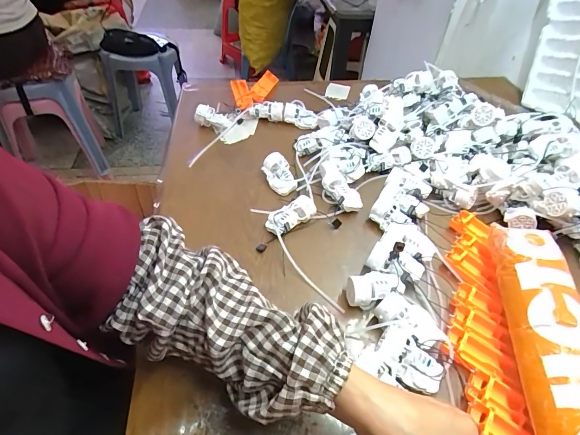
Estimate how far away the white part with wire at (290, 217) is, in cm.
51.2
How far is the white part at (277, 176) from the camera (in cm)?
57.0
